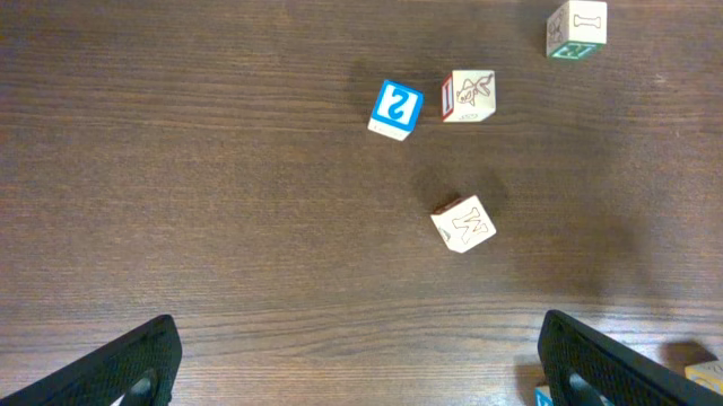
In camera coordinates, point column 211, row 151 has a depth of 27.4 cm.
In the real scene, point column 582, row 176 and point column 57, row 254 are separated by 40.4 cm, point to point.
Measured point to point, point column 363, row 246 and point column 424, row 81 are 13.7 cm apart.
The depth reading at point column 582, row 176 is 29.2 cm.
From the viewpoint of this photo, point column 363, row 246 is 27.9 cm away.
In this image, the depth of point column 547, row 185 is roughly 29.0 cm.
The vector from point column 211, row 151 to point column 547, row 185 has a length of 26.1 cm.
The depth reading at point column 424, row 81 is 28.7 cm.
